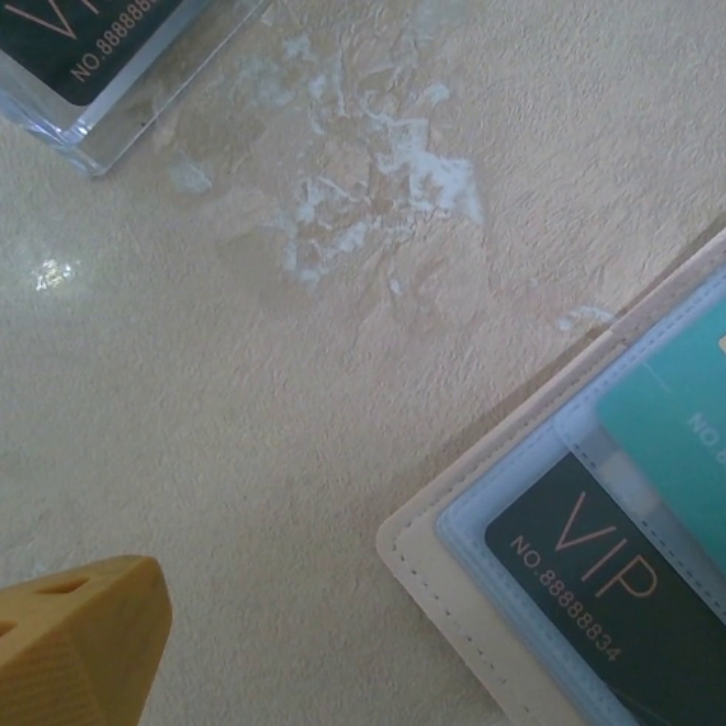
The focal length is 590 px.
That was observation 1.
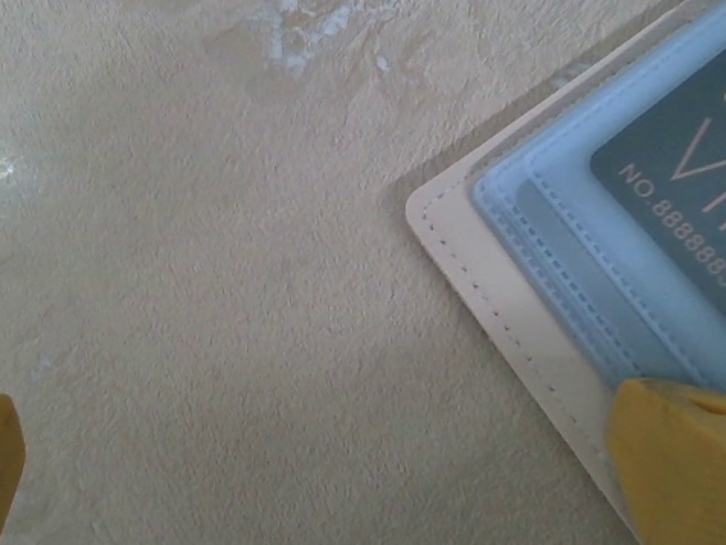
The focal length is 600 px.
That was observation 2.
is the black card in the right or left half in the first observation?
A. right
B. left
A. right
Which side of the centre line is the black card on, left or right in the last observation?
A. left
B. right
B. right
